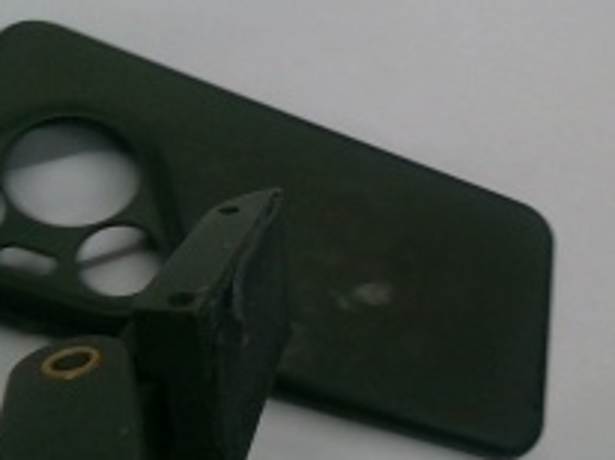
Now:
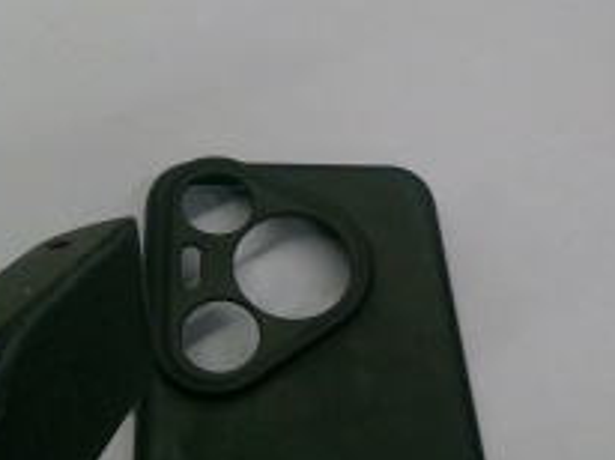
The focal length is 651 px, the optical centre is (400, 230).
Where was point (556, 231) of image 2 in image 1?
[582, 48]
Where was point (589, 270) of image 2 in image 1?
[602, 79]
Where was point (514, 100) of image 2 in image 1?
out of view
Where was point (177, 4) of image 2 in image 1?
out of view
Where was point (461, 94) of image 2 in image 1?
out of view
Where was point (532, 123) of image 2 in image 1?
out of view
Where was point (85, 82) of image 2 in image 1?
out of view
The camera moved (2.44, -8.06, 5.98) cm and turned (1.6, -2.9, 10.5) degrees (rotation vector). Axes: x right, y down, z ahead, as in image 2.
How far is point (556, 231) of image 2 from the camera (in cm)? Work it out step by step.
Match in image 1: (582, 48)
Lens distortion: small
Without the rotation = (582, 48) rotated by (-1.6, 2.9, -10.5) degrees = (581, 32)
Shift in y = 32 − 231 = -199 px
Pixels from centre = 32 − 230 = -198 px
Depth = (focal length × move down − pixels from centre × move ahead) ÷ shift = (651 × (-8.06) − (-198) × 5.98) ÷ (-199) = (-5247.06 − (-1184.04)) ÷ (-199) = -4063.02 ÷ (-199) = 20.4 cm
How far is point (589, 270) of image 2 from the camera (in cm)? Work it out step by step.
Match in image 1: (602, 79)
Lens distortion: small
Without the rotation = (602, 79) rotated by (-1.6, 2.9, -10.5) degrees = (607, 58)
Shift in y = 58 − 270 = -212 px
Pixels from centre = 58 − 230 = -172 px
Depth = (focal length × move down − pixels from centre × move ahead) ÷ shift = (651 × (-8.06) − (-172) × 5.98) ÷ (-212) = (-5247.06 − (-1028.56)) ÷ (-212) = -4218.5 ÷ (-212) = 19.9 cm
